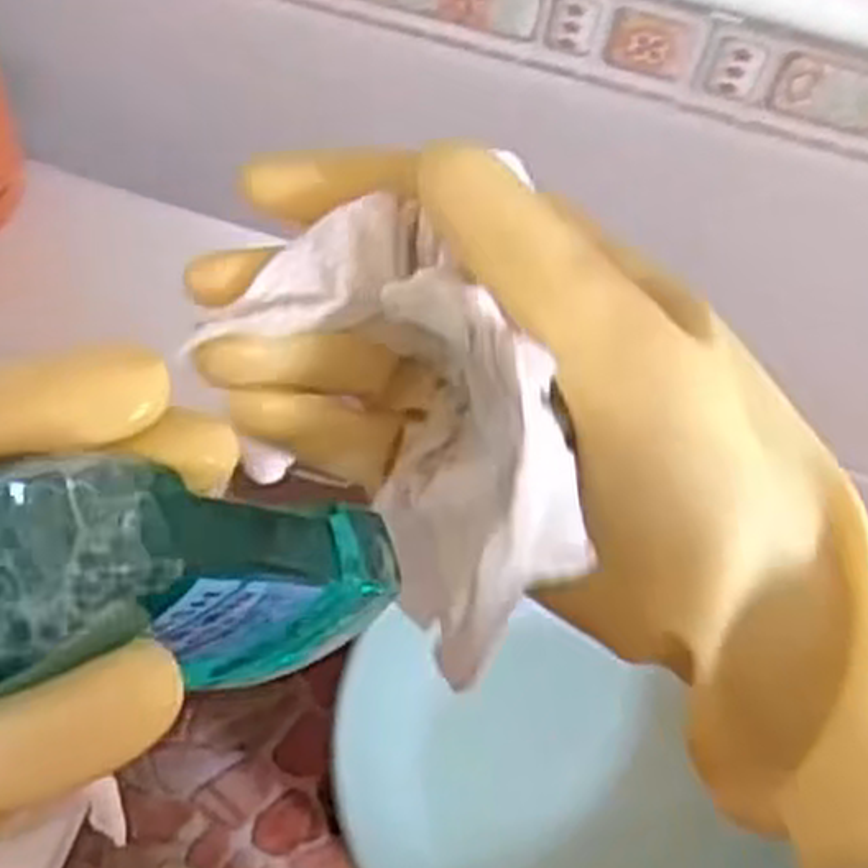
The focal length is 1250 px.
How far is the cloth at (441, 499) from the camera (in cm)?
29.6
